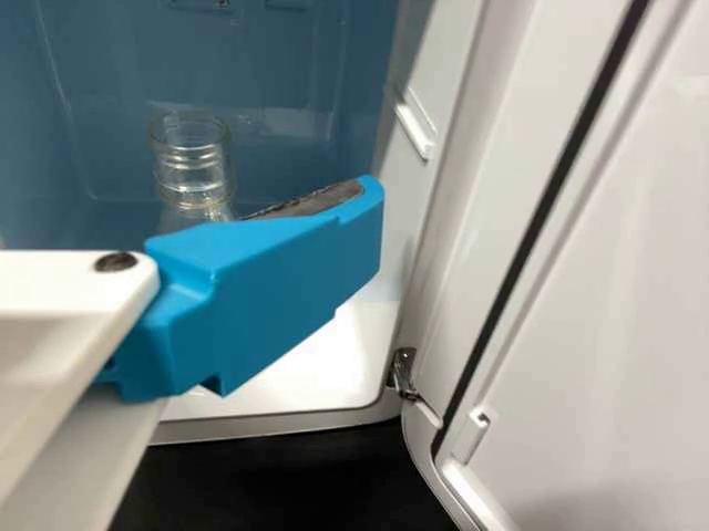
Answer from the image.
**Tell me which of point 196,468 and point 557,72 is more distant from the lens.**
point 196,468

**dist point 557,72 to point 502,39 in millimetres?**
22 millimetres

**Distance of point 388,468 from the lens in millimetres?**
281 millimetres

**how much farther is point 516,247 compared to point 502,39
Answer in millimetres.**
23 millimetres

**How far does the camera sit from point 653,404 in millimetres?**
157 millimetres

